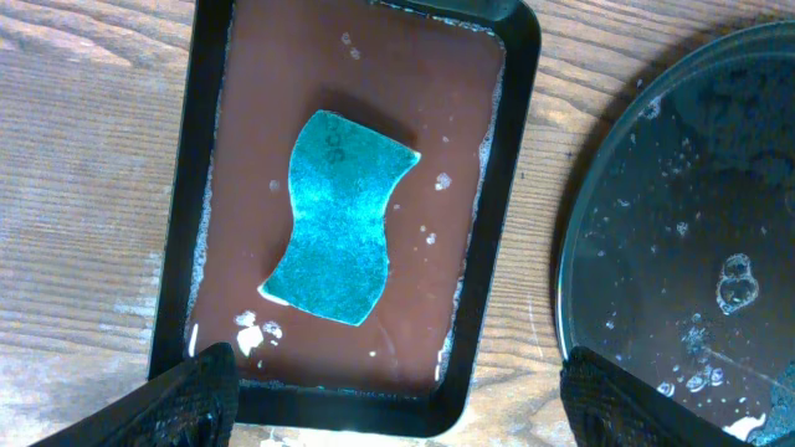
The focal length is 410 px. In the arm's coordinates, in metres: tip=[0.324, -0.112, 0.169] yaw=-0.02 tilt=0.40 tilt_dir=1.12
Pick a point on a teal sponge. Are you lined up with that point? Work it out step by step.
Teal sponge: pixel (338, 217)
Where the gripper would land: (355, 255)
Error right in the picture ≈ -0.009 m
Error up in the picture ≈ 0.023 m
Picture right, in the arm's axes = (cos(yaw), sin(yaw)) = (cos(-0.02), sin(-0.02)) = (1.000, -0.020)
Picture up, in the arm's axes = (-sin(yaw), cos(yaw)) = (0.020, 1.000)
Move = error right * picture right + error up * picture up = -0.009 * (1.000, -0.020) + 0.023 * (0.020, 1.000) = (-0.009, 0.023) m
Goal = tip + move = (0.324, -0.112) + (-0.009, 0.023) = (0.315, -0.089) m
Distance to move = sqrt((-0.009)^2 + 0.023^2) = 0.025 m
Lined up (within 0.02 m)? 0.025 >= 0.02, so no
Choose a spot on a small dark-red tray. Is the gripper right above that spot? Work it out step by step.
Small dark-red tray: pixel (236, 148)
Where the gripper would land: (355, 255)
Error right in the picture ≈ -0.071 m
Error up in the picture ≈ 0.065 m
Picture right, in the arm's axes = (cos(yaw), sin(yaw)) = (cos(-0.02), sin(-0.02)) = (1.000, -0.020)
Picture up, in the arm's axes = (-sin(yaw), cos(yaw)) = (0.020, 1.000)
Move = error right * picture right + error up * picture up = -0.071 * (1.000, -0.020) + 0.065 * (0.020, 1.000) = (-0.070, 0.066) m
Goal = tip + move = (0.324, -0.112) + (-0.070, 0.066) = (0.254, -0.046) m
Distance to move = sqrt((-0.070)^2 + 0.066^2) = 0.096 m
Lined up (within 0.02 m)? 0.096 >= 0.02, so no
